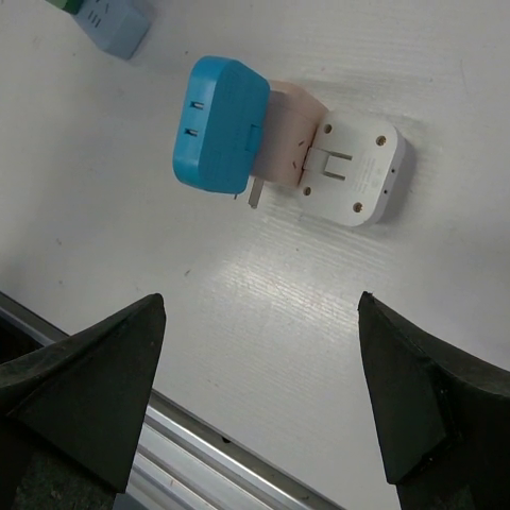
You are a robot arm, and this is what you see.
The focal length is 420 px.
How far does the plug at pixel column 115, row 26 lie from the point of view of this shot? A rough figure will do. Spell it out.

three hundred forty millimetres

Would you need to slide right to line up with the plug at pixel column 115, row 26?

no

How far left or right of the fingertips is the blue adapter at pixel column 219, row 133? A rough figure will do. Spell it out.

left twenty-two millimetres

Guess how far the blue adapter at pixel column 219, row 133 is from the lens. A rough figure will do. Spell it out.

two hundred two millimetres

